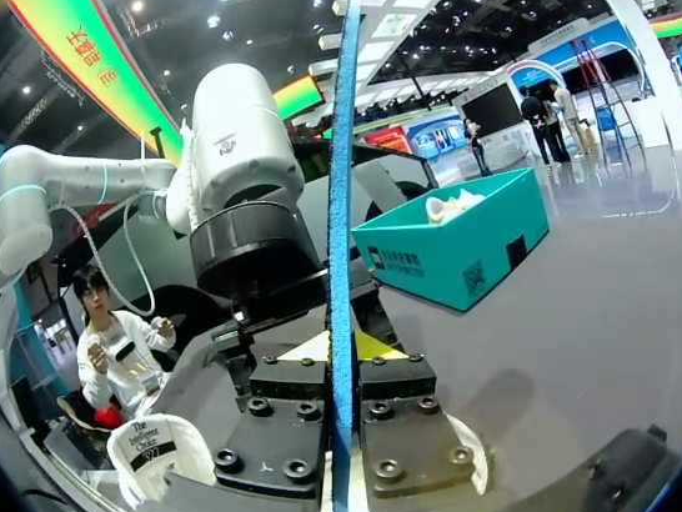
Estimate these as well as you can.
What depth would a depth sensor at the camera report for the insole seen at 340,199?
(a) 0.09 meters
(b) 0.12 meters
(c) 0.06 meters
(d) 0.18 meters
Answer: (a)
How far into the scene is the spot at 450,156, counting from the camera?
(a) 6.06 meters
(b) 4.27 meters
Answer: (a)
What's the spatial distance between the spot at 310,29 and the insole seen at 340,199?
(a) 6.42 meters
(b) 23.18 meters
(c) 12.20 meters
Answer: (a)
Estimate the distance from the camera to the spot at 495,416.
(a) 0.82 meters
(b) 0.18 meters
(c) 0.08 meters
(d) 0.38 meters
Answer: (b)
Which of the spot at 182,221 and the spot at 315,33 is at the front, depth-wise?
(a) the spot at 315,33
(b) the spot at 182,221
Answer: (b)
